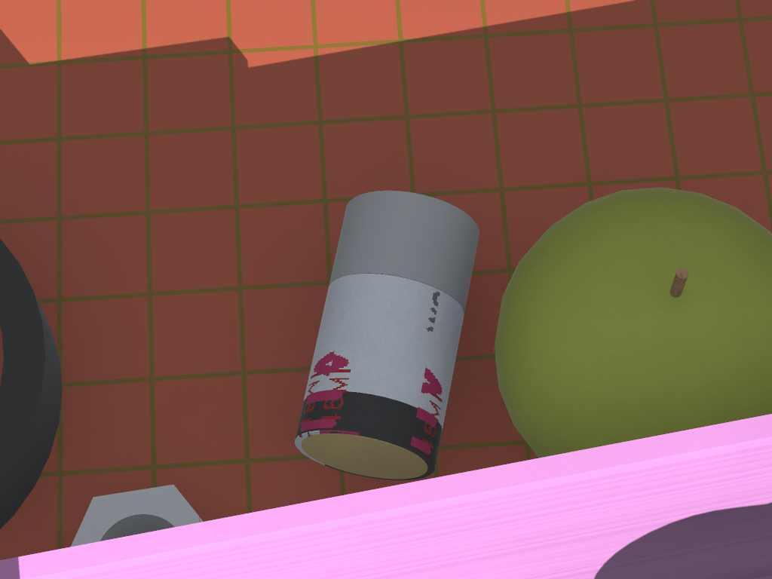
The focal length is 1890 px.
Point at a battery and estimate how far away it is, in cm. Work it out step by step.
Location: (389, 336)
Opposite edges: (360, 475), (417, 194)
Span in pixels = sqrt((417 - 360)^2 + (475 - 194)^2) = 287 px
Actual span ≈ 6.8 cm
Distance = focal length * actual span / span in pixels = 1890 * 6.8 / 287 = 44.8 cm
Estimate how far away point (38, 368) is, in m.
0.436
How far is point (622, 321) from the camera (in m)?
0.395
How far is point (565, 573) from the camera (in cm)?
39.5
